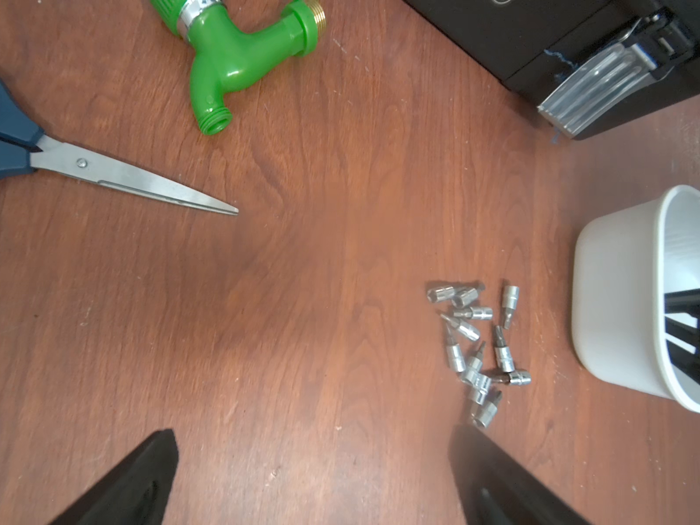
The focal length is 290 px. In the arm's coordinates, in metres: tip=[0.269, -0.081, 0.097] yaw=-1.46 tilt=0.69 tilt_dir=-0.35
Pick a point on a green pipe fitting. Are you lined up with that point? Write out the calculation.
Green pipe fitting: pixel (236, 57)
Where the gripper would land if lowered straight down: (267, 380)
Gap right in the picture ≈ -0.025 m
Gap up in the picture ≈ 0.171 m
Picture right, in the arm's axes = (cos(yaw), sin(yaw)) = (cos(-1.46), sin(-1.46)) = (0.111, -0.994)
Picture up, in the arm's axes = (-sin(yaw), cos(yaw)) = (0.994, 0.111)
Move = gap right × picture right + gap up × picture up = -0.025 × (0.111, -0.994) + 0.171 × (0.994, 0.111) = (0.167, 0.044) m
Goal = tip + move = (0.269, -0.081) + (0.167, 0.044) = (0.436, -0.037) m
Length of the move = √(0.167² + 0.044²) = 0.173 m
Lined up (within 0.02 m)? 0.173 ≥ 0.02, so no
